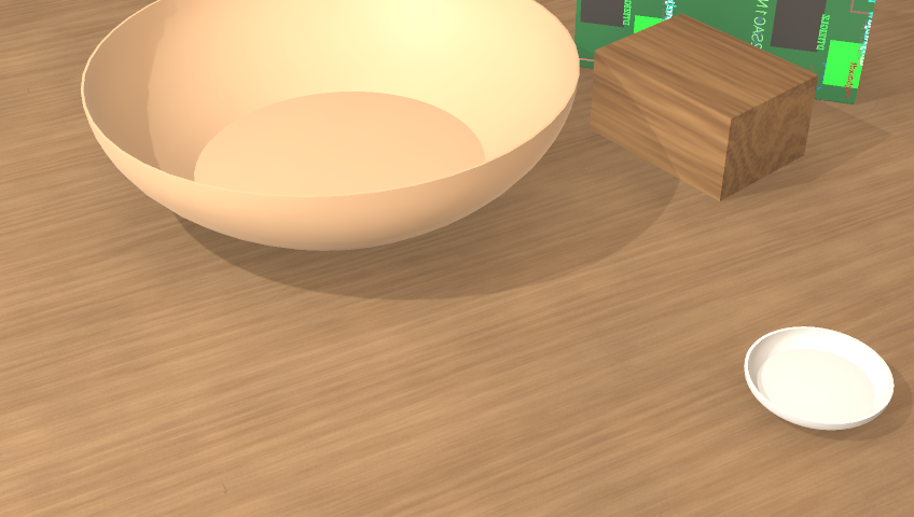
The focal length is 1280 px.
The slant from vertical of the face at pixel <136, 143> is 44°.
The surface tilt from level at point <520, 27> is 69°.
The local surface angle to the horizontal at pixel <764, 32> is 90°.
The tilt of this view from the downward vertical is 53°.
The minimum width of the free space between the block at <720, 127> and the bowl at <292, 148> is 0.7 inches.
